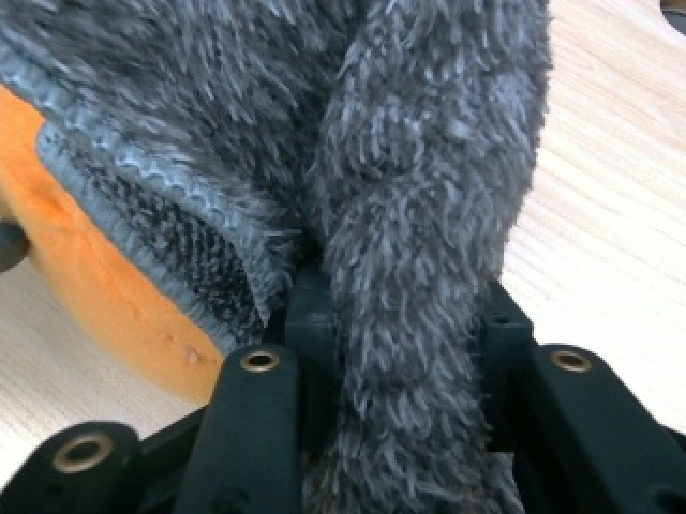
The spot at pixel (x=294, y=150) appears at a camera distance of 0.09 meters.
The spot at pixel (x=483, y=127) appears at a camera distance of 0.08 meters.
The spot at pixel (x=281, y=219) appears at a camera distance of 0.09 meters.
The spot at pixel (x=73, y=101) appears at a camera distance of 0.07 meters.
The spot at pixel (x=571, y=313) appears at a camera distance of 0.19 meters.
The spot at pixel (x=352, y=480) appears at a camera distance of 0.07 meters.
